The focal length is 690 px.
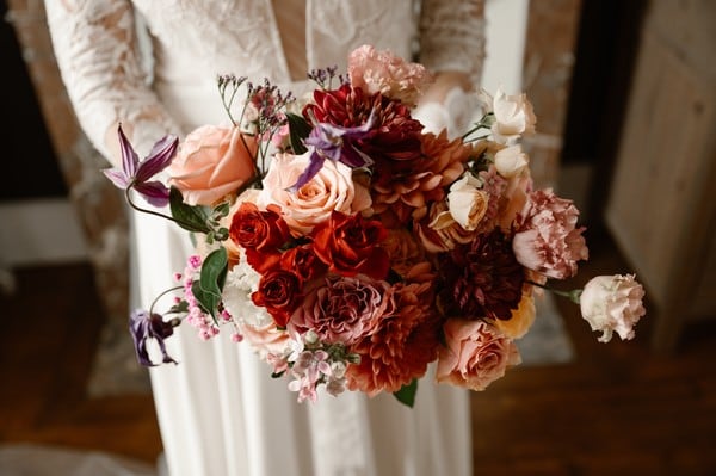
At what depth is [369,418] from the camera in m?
1.09

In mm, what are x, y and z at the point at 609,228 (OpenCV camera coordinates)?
(822, -31, 2256)

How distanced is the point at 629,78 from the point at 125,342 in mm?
1684

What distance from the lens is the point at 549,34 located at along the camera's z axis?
69.0 inches

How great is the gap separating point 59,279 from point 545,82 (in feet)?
5.44

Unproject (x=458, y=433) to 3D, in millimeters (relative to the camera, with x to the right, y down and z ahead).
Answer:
(179, 348, 1226)

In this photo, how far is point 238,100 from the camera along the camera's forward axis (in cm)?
96

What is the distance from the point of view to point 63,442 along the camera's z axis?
1.76 metres

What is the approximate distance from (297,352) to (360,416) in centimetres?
49

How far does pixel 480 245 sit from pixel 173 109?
0.62 meters

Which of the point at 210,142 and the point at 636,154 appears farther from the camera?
the point at 636,154

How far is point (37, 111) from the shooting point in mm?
2100

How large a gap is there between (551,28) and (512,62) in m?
0.13

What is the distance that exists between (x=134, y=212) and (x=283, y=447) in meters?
0.44

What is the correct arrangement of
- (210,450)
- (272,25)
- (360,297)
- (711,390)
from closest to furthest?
1. (360,297)
2. (272,25)
3. (210,450)
4. (711,390)

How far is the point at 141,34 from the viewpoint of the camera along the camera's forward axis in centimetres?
111

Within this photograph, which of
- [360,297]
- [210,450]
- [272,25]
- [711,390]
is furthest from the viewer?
[711,390]

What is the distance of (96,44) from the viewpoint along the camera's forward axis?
92 centimetres

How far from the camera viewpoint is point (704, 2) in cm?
165

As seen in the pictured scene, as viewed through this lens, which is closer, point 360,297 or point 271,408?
point 360,297

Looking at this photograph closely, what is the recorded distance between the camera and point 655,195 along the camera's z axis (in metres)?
1.91

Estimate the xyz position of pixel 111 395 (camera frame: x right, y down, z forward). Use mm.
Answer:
(-676, 432, 1890)

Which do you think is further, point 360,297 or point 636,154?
point 636,154
